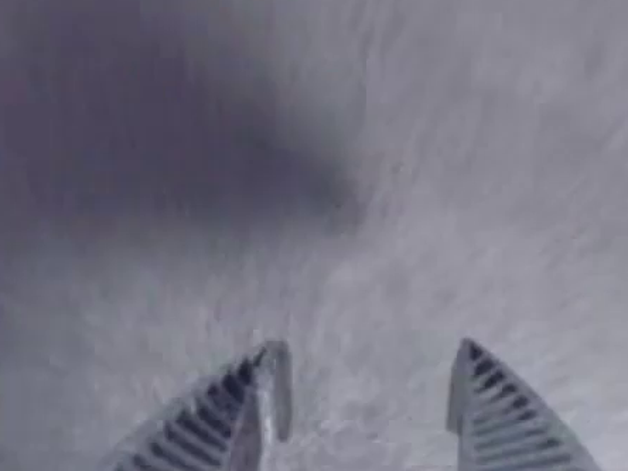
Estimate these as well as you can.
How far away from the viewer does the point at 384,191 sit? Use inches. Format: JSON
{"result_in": 6.9}

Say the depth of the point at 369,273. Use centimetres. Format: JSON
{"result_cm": 17.6}

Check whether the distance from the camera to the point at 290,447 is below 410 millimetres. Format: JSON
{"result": true}

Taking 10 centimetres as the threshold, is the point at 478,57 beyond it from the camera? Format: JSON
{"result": true}

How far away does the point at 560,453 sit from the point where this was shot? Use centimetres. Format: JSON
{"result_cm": 9.4}

